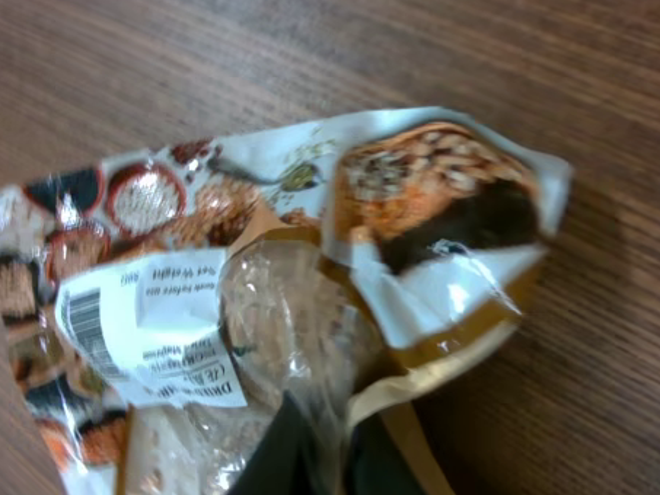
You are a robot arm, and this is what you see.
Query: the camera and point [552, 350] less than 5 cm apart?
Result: no
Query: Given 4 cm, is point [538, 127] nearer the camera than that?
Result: no
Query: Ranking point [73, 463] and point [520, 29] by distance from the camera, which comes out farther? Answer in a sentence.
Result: Of point [73, 463] and point [520, 29], the camera is farther from point [73, 463].
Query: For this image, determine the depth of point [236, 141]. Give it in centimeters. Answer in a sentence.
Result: Relative to the camera, point [236, 141] sits at a depth of 11.9 cm.
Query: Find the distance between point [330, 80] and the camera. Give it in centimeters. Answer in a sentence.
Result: In camera coordinates, point [330, 80] has a depth of 11.8 cm.
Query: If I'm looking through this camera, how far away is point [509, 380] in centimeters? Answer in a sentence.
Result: Point [509, 380] lies at roughly 10.8 cm from the camera.
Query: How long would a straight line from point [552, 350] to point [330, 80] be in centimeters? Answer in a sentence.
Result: As the crow flies, point [552, 350] to point [330, 80] is 8.2 cm.
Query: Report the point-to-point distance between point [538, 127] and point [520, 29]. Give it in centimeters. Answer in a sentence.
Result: Going straight from point [538, 127] to point [520, 29] covers 2.2 cm.
